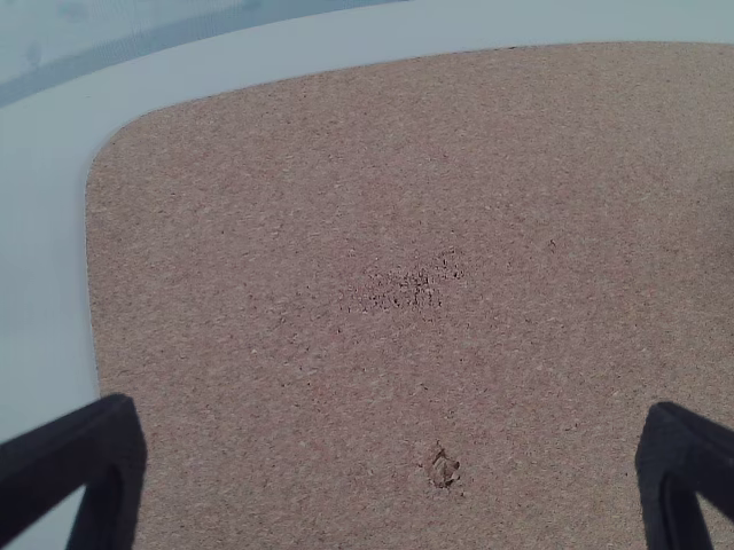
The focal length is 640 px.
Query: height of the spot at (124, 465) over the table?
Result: Measured up from the table, the spot at (124, 465) is at 5.1 inches.
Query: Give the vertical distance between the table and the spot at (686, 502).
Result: The spot at (686, 502) is 5.4 inches above the table.
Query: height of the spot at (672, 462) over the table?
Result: The spot at (672, 462) is 5.5 inches above the table.
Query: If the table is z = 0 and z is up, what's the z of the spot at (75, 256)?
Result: The spot at (75, 256) is 0.0 inches above the table.
